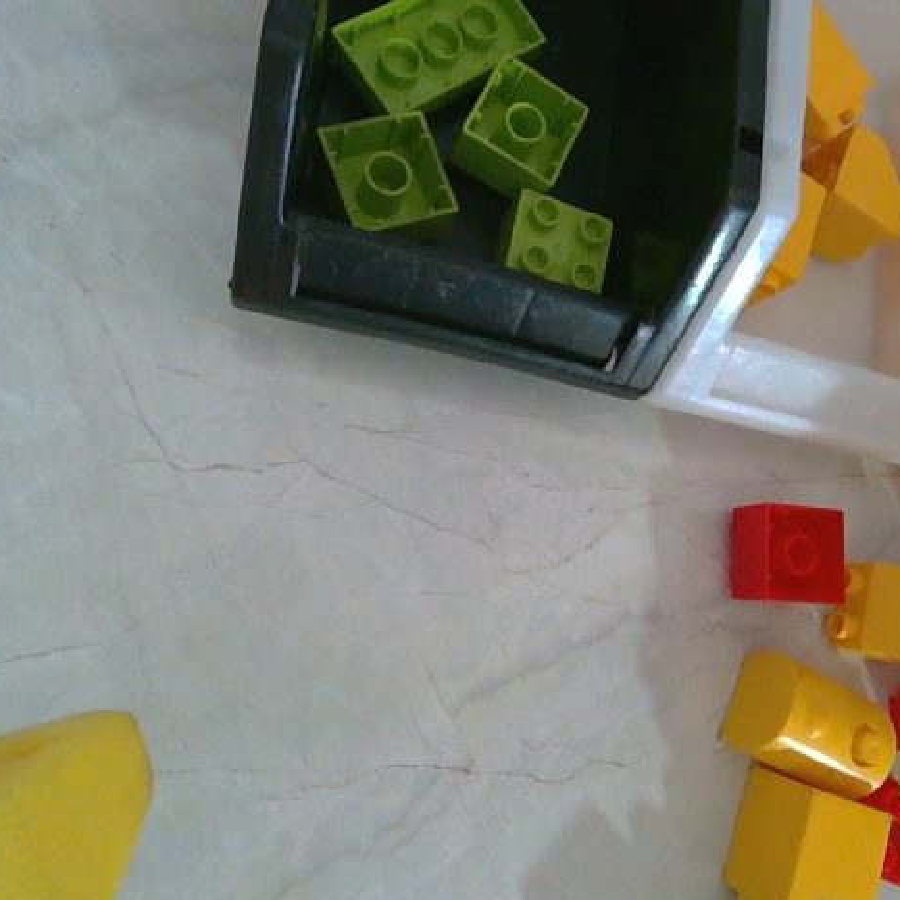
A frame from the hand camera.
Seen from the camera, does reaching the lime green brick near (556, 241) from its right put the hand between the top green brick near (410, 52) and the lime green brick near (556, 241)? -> no
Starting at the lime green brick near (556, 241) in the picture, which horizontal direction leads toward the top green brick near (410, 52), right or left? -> left
